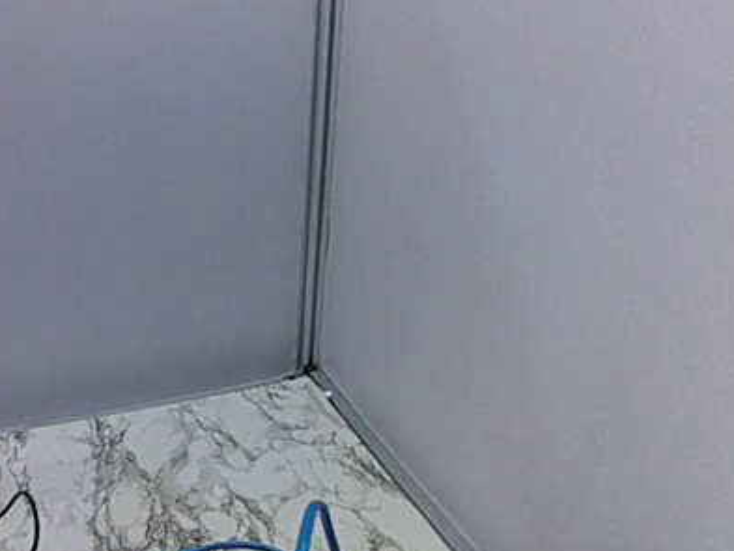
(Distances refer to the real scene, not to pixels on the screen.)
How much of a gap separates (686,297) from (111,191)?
0.725 metres

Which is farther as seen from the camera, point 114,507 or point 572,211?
point 114,507

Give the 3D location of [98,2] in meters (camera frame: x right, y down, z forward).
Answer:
(-0.340, -0.352, 0.728)

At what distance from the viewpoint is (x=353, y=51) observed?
2.813 feet

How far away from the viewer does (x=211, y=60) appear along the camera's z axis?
839mm

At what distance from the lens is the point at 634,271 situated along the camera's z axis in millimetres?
512

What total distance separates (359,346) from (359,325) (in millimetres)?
33

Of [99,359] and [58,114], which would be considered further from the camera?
[99,359]

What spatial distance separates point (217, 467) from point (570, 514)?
0.468 meters

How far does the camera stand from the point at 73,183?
2.658ft

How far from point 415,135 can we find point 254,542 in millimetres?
524

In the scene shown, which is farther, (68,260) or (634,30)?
(68,260)

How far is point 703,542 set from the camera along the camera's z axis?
1.519 feet

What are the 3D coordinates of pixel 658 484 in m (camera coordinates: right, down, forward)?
(0.256, 0.180, 0.505)

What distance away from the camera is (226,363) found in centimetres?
105.6

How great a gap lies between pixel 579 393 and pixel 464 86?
1.106ft

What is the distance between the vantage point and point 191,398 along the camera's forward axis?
98.6cm

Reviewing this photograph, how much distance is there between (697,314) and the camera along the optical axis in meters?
0.461

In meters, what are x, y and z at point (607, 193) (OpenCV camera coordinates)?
(0.207, -0.069, 0.526)

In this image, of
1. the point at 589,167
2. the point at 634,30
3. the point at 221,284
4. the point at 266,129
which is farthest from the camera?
the point at 221,284

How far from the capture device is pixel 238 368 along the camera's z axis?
1.072m

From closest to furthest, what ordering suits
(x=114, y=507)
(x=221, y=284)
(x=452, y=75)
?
1. (x=452, y=75)
2. (x=114, y=507)
3. (x=221, y=284)

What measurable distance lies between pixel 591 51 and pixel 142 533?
710 mm
